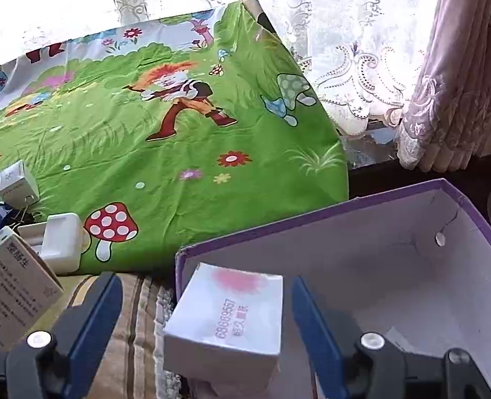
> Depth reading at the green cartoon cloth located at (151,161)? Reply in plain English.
Depth: 36.3 cm.
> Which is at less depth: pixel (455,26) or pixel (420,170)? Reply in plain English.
Pixel (455,26).
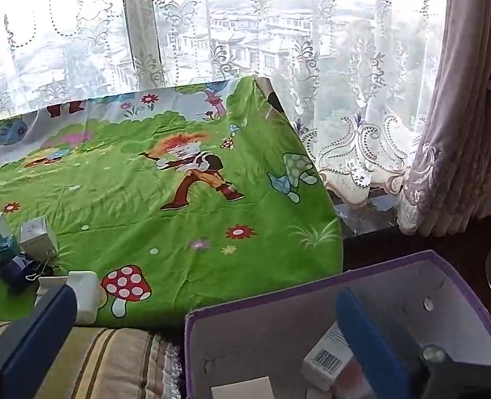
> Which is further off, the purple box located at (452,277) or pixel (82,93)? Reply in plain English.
Pixel (82,93) is the farther one.
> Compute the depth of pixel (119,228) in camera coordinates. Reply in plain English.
40.9 cm or so.
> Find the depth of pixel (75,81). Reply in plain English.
I'd estimate 72.6 cm.
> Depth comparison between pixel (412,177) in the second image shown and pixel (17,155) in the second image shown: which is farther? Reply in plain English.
Pixel (412,177) in the second image shown, by depth.
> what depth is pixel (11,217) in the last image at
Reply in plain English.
Roughly 42.8 cm from the viewpoint.
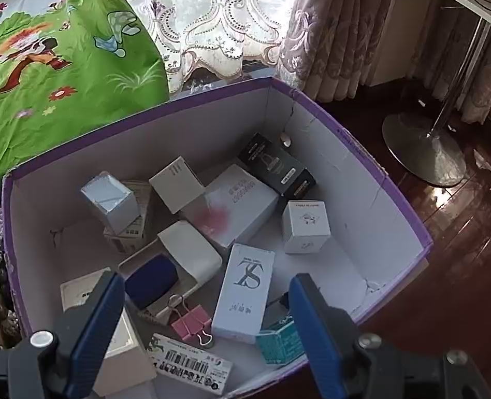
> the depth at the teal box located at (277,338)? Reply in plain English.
Somewhere near 23.3 cm.
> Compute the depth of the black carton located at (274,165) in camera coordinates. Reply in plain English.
I'd estimate 34.3 cm.
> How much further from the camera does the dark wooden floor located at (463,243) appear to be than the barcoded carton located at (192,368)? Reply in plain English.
The dark wooden floor located at (463,243) is 74.5 cm farther back.
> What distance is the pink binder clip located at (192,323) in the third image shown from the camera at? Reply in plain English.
26.6 cm.
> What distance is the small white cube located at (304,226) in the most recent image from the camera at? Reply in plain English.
I'd say 31.3 cm.
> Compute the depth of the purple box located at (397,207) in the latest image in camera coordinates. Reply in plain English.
Its depth is about 25.5 cm.
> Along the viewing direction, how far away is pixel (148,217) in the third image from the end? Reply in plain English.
30.4 cm.
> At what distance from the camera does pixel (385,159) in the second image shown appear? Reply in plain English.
The camera is 109.7 cm from pixel (385,159) in the second image shown.
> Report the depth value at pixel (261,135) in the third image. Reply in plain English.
Estimated at 36.5 cm.
